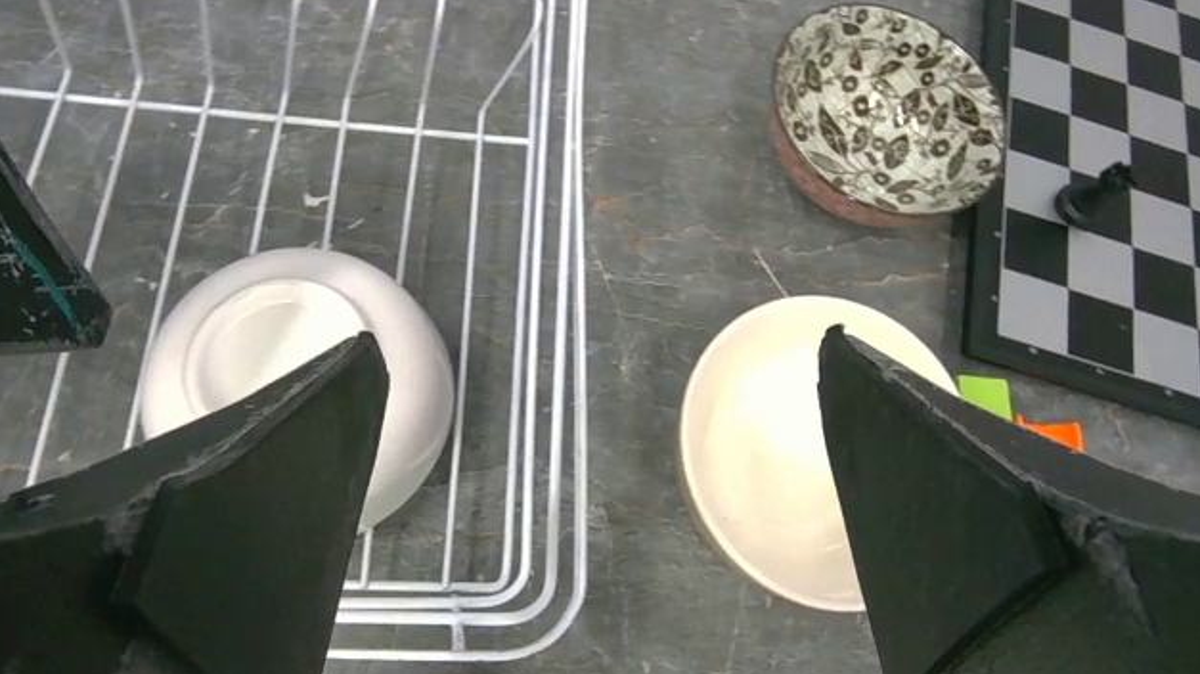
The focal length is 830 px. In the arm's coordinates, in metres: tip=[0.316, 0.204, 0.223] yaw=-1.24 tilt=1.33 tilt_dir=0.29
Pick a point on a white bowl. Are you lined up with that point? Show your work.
White bowl: pixel (288, 299)
Going straight down, the gripper lands at: (519, 517)
Offset right in the picture: about -0.087 m
Offset up in the picture: about 0.061 m
Picture right, in the arm's axes = (cos(yaw), sin(yaw)) = (cos(-1.24), sin(-1.24)) = (0.325, -0.946)
Picture up, in the arm's axes = (-sin(yaw), cos(yaw)) = (0.946, 0.325)
Move = offset right * picture right + offset up * picture up = -0.087 * (0.325, -0.946) + 0.061 * (0.946, 0.325) = (0.029, 0.102) m
Goal = tip + move = (0.316, 0.204) + (0.029, 0.102) = (0.345, 0.306) m
Length of the move = sqrt(0.029^2 + 0.102^2) = 0.106 m
Lined up (within 0.02 m)? 0.106 >= 0.02, so no
